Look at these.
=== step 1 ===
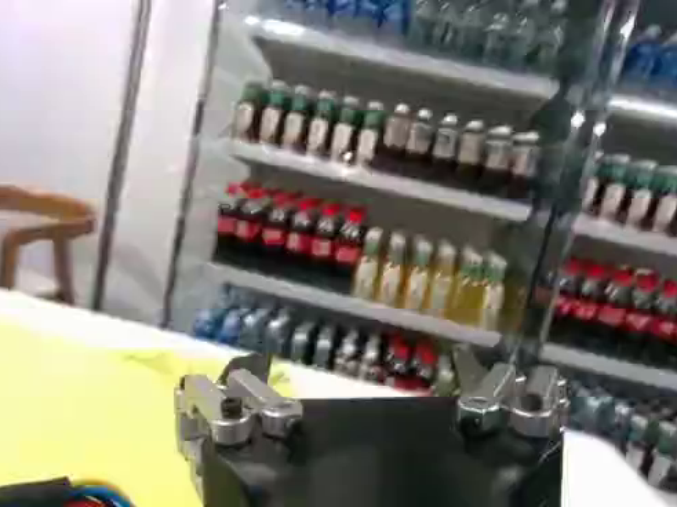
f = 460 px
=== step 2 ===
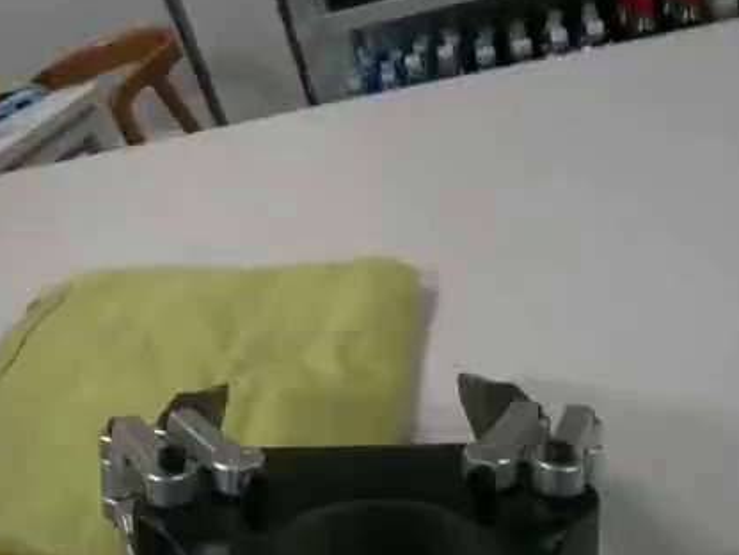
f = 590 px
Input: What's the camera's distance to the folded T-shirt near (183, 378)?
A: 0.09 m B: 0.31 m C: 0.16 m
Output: B
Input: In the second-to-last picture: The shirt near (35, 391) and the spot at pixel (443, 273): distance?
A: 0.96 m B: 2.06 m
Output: A
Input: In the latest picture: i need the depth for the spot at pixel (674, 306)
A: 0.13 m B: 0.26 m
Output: B
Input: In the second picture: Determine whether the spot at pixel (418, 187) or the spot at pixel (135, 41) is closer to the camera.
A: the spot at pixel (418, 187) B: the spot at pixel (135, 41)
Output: A
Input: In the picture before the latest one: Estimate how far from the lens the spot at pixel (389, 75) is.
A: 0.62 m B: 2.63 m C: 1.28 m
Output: C
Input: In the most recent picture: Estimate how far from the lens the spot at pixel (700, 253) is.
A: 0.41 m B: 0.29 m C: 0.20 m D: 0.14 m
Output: B
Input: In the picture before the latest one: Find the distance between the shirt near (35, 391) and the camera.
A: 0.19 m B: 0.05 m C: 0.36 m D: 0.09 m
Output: C
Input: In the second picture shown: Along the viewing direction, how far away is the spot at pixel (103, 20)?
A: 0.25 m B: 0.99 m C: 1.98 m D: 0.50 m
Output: C
